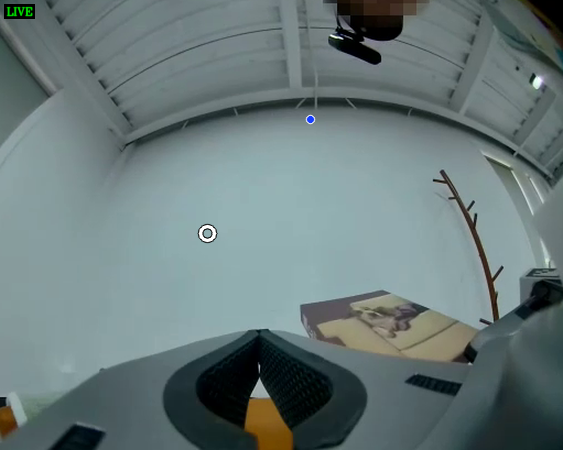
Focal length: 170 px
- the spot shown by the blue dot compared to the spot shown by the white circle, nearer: spot shown by the white circle
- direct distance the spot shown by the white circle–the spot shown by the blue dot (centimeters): 136.1
